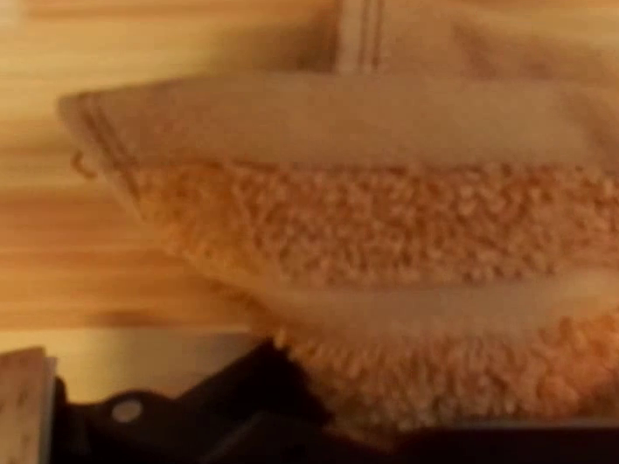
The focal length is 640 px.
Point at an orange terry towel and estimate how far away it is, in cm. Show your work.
Position in the image: (466, 222)
Endpoints: (484, 25), (509, 417)
Size in pixels = √((509 - 484)² + (417 - 25)²) = 393 px
Physical size ≈ 7.4 cm
Depth = focal length · physical size / size in pixels = 640 · 7.4 / 393 = 12.1 cm
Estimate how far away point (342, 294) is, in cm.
12.2
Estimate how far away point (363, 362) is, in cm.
12.2
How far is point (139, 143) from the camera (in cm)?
12.0
